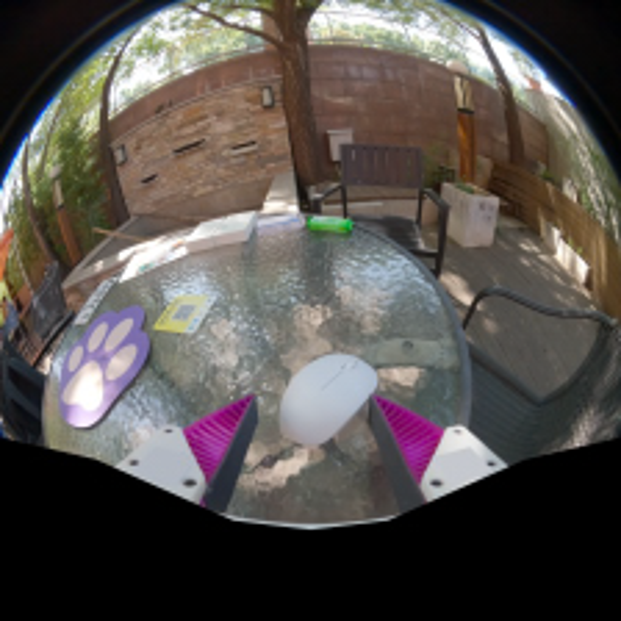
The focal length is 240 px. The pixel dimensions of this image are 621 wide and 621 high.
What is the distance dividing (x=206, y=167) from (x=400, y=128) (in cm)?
279.3

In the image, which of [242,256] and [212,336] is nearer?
[212,336]

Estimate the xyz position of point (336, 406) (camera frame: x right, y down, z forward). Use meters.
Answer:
(0.020, 0.076, 0.179)

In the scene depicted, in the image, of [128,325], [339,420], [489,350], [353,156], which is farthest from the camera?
[353,156]

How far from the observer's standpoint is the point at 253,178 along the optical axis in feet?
9.19

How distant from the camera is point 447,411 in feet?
0.61

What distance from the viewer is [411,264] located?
0.36 metres

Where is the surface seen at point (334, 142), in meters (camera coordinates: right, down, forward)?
(0.304, -2.183, 2.614)

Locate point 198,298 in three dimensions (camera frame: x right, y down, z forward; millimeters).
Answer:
(-181, -19, 362)

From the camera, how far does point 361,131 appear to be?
2640 millimetres

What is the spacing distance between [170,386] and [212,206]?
336.3 cm

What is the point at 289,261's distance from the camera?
0.41m

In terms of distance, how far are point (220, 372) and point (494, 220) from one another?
2568mm

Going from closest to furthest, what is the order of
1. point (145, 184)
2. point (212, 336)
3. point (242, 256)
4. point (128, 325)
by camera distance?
1. point (212, 336)
2. point (128, 325)
3. point (242, 256)
4. point (145, 184)

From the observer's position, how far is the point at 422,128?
100.61 inches

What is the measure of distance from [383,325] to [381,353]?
0.04m

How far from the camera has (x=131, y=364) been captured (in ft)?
0.86

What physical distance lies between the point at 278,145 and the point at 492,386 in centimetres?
319.1

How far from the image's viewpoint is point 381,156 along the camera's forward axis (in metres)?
1.14

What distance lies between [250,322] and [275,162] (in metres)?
3.08

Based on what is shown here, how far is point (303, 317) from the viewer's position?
303 millimetres

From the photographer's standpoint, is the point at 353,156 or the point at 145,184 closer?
the point at 353,156

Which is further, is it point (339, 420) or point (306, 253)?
point (306, 253)
